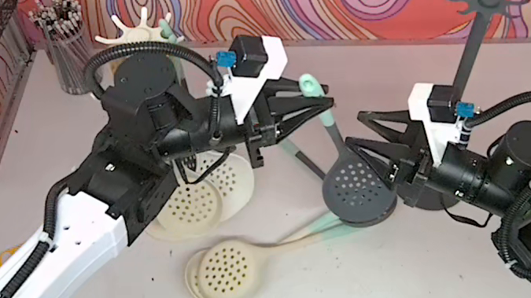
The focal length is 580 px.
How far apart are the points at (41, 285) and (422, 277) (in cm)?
62.4
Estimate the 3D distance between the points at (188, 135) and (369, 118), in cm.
22.9
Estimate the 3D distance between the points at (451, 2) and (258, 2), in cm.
53.4
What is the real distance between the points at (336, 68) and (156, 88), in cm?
79.6
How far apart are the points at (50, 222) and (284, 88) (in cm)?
25.7
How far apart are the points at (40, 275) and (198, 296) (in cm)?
41.2
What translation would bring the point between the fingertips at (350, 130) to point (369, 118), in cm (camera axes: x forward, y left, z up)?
-0.1, -2.2, 1.4
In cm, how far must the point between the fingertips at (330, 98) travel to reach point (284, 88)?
5.5
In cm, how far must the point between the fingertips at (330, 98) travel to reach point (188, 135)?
15.7
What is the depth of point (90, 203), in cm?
51.9
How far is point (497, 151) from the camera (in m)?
0.585
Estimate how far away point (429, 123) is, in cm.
59.9
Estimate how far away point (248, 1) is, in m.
1.184
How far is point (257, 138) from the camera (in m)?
0.564
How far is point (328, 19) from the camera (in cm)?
122.6
